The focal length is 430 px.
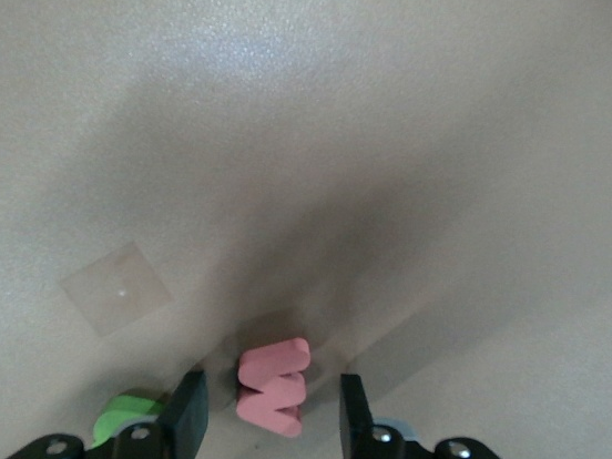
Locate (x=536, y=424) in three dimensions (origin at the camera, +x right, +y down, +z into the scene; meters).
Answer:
(0.089, 0.076, 0.164)

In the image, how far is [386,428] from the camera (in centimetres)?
11.4

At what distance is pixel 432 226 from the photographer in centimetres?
14.0

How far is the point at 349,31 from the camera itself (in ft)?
0.405

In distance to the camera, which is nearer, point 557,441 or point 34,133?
point 34,133

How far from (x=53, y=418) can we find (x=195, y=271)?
0.080 metres

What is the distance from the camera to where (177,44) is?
0.122 m

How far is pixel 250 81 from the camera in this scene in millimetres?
126

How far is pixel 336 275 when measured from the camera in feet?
0.470

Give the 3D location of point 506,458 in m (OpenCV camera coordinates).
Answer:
(0.080, 0.091, 0.167)

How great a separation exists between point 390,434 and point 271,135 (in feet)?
0.298

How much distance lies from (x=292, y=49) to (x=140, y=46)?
4.3 centimetres

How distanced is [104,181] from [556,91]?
0.461 feet

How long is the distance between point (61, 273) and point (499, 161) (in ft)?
0.477

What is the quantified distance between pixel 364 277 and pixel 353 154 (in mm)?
41

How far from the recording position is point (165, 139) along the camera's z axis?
0.424 feet

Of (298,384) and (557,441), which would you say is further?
(557,441)

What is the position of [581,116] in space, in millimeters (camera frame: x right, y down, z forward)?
(85, -35, 133)

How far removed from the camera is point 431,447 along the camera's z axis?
0.164 metres

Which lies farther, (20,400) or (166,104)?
(20,400)

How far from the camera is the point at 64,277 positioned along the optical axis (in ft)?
0.457

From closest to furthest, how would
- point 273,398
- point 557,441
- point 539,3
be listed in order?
point 539,3, point 273,398, point 557,441

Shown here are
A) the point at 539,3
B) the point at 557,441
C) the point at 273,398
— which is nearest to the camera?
the point at 539,3
